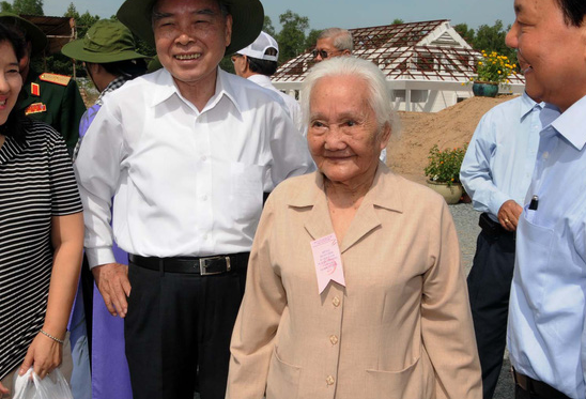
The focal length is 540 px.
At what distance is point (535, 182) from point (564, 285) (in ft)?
1.12

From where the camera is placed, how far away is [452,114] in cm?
1741

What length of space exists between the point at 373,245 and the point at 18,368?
1444 mm

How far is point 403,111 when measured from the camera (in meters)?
22.6

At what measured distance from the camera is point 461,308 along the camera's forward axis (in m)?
1.80

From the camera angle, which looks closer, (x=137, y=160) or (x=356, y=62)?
(x=356, y=62)

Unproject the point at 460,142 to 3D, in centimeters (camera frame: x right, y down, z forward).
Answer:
(457, -156, 1477)

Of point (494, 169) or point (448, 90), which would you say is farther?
point (448, 90)

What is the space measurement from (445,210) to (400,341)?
45 centimetres

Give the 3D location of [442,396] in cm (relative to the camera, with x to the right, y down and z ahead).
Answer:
(50, 66, 186)

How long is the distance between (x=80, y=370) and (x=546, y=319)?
2.90 metres

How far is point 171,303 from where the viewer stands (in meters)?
2.26

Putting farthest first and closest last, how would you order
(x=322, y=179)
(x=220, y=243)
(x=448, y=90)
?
(x=448, y=90) → (x=220, y=243) → (x=322, y=179)

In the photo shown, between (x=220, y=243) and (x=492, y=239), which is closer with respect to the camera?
(x=220, y=243)

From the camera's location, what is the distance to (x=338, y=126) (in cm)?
179

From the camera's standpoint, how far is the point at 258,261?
6.26 ft

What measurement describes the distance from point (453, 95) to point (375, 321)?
2561cm

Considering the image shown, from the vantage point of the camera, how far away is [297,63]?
3112cm

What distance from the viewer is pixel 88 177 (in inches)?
95.9

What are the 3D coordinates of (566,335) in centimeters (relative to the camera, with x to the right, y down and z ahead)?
(72, 35, 145)

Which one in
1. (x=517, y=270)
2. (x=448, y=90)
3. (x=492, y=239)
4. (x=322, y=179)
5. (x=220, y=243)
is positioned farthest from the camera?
(x=448, y=90)

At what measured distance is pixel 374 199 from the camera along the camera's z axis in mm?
1796

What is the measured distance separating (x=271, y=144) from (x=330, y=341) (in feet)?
3.86
